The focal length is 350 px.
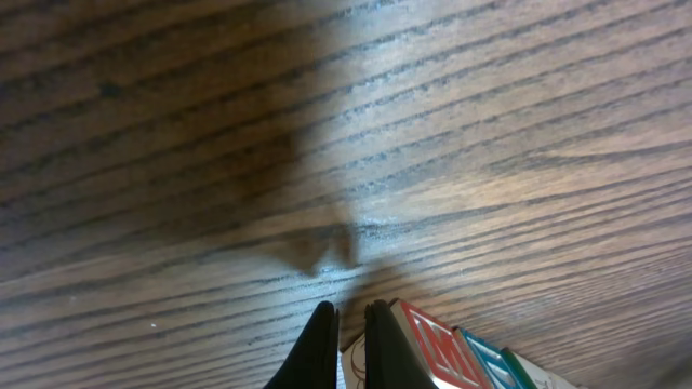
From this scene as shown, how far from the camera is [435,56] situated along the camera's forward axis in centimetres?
8.4

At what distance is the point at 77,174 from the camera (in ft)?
0.261

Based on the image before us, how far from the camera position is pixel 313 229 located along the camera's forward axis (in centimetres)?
9.9

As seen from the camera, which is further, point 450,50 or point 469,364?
point 469,364

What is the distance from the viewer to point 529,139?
100mm

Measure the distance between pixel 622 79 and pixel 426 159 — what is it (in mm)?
59

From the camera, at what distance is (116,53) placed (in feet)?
0.232

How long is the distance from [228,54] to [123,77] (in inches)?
0.87

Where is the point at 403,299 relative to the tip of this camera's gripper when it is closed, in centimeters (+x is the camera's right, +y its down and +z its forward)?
(2.0, 0.1, 2.3)

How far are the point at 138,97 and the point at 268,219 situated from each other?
0.041 meters

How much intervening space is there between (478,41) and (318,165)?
0.162 ft

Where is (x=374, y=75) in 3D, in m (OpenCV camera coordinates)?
(0.006, -0.028, 0.083)

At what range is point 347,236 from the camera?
0.334 ft

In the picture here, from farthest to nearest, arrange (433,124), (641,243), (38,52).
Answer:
(641,243)
(433,124)
(38,52)

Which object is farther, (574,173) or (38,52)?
(574,173)

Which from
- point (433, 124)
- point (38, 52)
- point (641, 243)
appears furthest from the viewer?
point (641, 243)

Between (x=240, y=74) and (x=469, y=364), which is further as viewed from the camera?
(x=469, y=364)

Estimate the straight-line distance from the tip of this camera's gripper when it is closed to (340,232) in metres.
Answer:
0.024

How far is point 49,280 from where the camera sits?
90 mm

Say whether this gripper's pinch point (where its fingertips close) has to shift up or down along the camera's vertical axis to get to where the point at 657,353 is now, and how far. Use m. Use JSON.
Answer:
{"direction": "down", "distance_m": 0.043}

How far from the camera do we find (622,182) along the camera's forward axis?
0.374ft

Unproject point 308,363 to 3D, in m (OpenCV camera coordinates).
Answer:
(-0.007, 0.030, 0.062)

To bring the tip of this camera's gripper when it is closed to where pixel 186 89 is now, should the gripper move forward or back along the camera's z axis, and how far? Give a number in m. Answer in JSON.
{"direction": "back", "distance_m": 0.019}

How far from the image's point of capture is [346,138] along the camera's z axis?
8.9cm

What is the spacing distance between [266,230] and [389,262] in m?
0.039

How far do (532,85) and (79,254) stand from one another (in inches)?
4.92

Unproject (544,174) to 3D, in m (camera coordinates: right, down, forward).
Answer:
(0.060, -0.006, 0.106)
